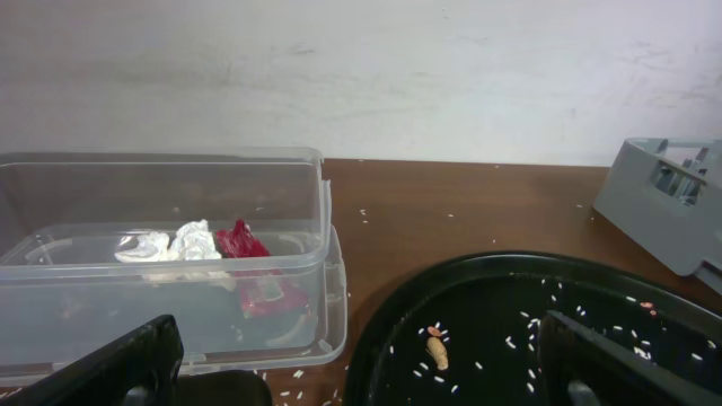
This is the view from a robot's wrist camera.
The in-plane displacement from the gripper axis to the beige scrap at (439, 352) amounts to 6.1 centimeters to the right and 15.8 centimeters down.
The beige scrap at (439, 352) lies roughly 21.7 centimeters from the fingertips.
